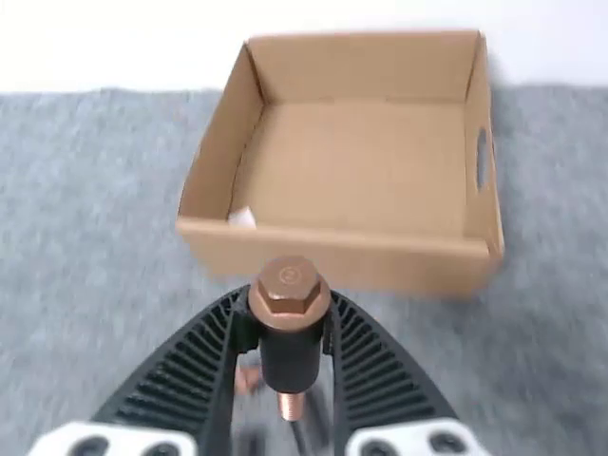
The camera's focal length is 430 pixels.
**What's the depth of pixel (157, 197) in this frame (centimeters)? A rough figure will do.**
37

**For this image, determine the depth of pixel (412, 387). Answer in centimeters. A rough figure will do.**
9

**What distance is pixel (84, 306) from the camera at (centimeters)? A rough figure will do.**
32

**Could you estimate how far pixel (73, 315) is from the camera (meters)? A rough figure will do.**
0.32

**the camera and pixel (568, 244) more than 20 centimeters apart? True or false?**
true

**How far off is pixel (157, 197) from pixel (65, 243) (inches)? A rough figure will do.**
3

